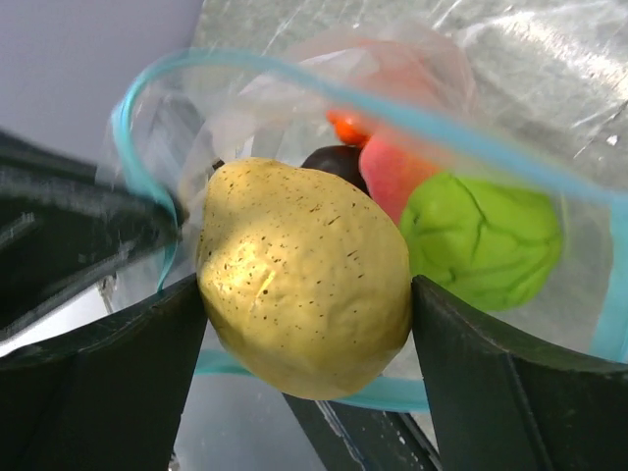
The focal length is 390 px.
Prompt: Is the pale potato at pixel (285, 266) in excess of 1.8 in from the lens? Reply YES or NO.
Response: YES

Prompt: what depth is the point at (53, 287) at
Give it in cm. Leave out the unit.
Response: 11.8

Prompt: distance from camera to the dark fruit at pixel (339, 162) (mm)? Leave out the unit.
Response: 281

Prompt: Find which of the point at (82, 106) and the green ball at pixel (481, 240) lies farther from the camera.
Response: point at (82, 106)

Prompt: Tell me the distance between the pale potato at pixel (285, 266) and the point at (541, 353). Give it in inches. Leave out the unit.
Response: 2.6

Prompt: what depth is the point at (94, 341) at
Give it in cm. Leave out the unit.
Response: 8.0

